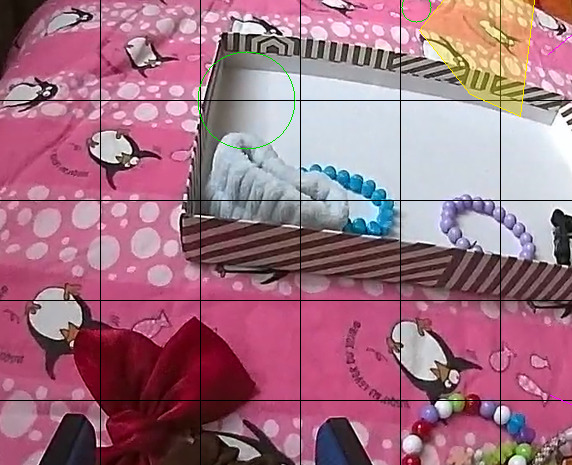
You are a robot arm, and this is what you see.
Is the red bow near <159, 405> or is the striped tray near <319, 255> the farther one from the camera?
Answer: the striped tray
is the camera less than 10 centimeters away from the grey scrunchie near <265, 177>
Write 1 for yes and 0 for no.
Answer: 0
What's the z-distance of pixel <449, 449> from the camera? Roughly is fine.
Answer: roughly 22 centimeters
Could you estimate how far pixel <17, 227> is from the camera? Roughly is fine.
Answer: roughly 28 centimeters
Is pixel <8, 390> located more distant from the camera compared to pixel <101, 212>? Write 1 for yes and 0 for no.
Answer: 0
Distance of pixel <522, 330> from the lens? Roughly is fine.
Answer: roughly 28 centimeters
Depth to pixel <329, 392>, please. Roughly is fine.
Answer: roughly 24 centimeters
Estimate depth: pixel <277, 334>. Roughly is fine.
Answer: roughly 26 centimeters
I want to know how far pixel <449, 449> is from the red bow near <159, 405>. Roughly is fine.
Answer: roughly 14 centimeters
